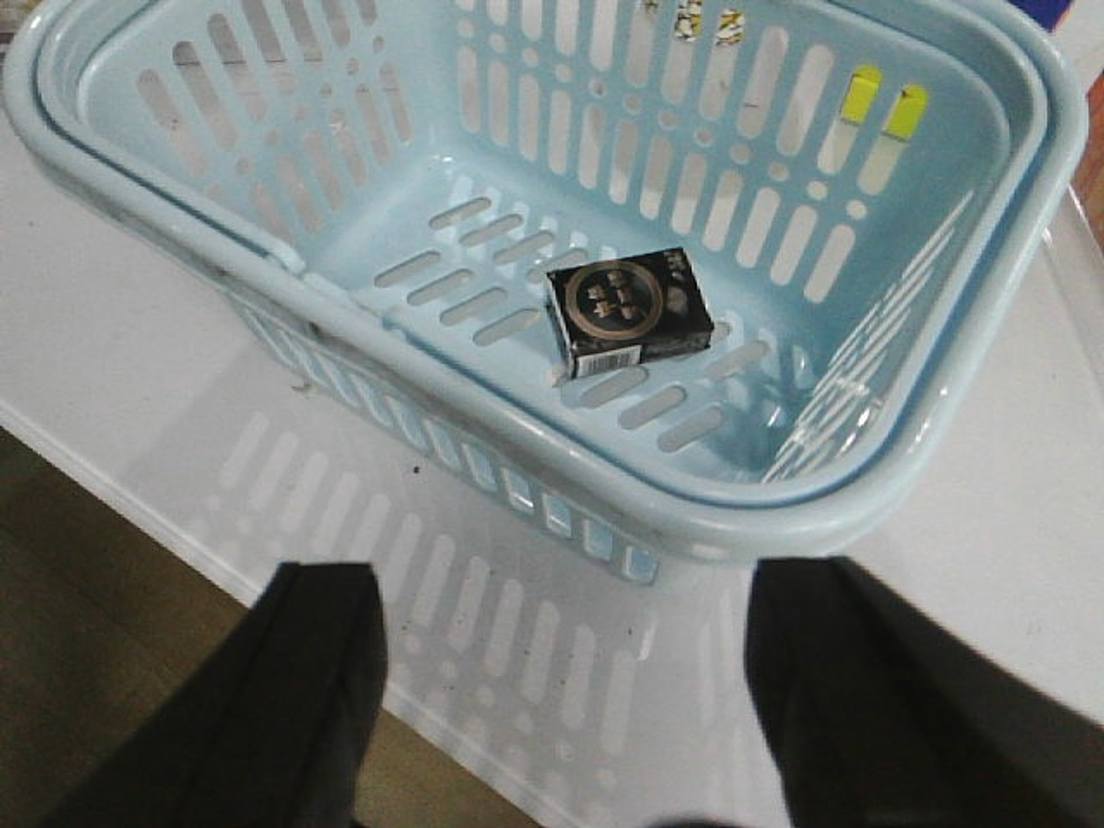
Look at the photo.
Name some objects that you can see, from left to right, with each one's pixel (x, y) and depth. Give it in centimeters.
- small black box: [621, 313], 41.3 cm
- light blue plastic basket: [859, 194], 36.2 cm

